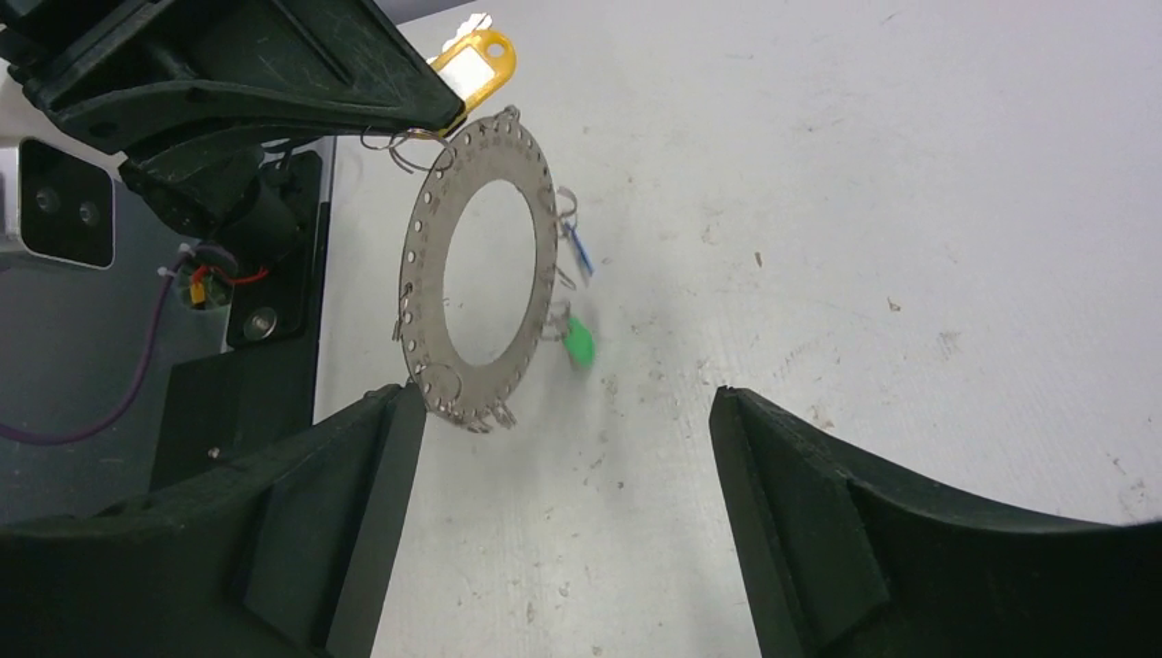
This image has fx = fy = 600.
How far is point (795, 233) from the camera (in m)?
0.423
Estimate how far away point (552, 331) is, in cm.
43.2
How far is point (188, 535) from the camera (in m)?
0.061
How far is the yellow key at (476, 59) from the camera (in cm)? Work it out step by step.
Real span ≈ 2.7 cm
Opposite edges: (446, 84), (505, 36)
Apparent span = sqrt((505 - 446)^2 + (84 - 36)^2) = 76 px
Distance from the camera = focal length * real span / apparent span = 600 * 2.7 / 76 = 21.3 cm
